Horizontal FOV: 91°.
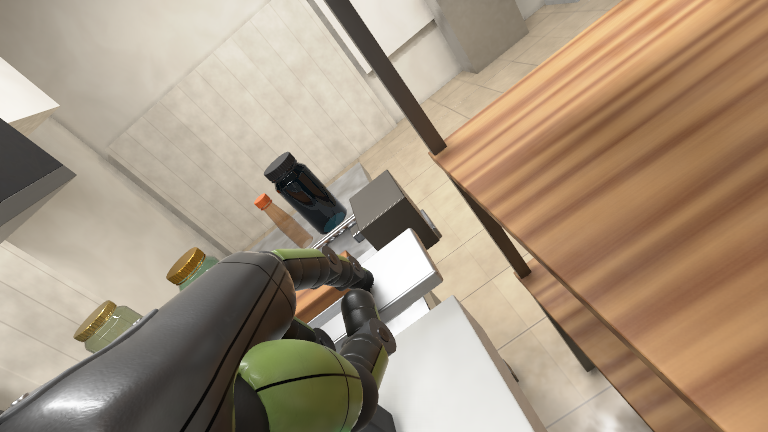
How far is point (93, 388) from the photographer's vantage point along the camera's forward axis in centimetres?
6.7

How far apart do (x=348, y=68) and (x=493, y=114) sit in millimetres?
2885

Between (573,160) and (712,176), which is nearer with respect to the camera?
(712,176)

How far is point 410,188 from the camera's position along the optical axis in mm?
2599

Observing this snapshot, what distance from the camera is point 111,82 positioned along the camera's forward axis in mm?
3052

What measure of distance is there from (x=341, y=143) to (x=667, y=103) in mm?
3270

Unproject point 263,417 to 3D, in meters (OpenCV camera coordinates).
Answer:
(-0.028, 0.046, 0.087)

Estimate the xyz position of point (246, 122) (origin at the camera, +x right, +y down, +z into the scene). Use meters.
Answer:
(-1.211, -0.823, 3.330)

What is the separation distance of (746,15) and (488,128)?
0.345 metres

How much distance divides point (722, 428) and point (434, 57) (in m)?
3.631

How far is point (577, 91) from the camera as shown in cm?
58.1

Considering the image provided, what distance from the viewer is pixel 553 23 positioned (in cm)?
306.5

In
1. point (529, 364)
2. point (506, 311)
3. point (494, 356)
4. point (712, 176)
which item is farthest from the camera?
point (506, 311)

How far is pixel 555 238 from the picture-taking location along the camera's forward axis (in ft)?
1.349

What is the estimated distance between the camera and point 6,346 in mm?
1766

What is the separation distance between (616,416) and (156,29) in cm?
368.2

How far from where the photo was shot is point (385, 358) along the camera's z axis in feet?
0.487

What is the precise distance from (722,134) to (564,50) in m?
0.394

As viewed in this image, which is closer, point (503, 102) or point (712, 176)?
point (712, 176)

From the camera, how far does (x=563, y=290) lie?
82.0 cm

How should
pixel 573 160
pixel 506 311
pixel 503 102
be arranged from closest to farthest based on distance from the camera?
pixel 573 160 < pixel 503 102 < pixel 506 311

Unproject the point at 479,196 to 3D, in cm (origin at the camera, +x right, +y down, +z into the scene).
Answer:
(13.8, -2.8, 54.7)

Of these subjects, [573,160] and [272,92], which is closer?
[573,160]
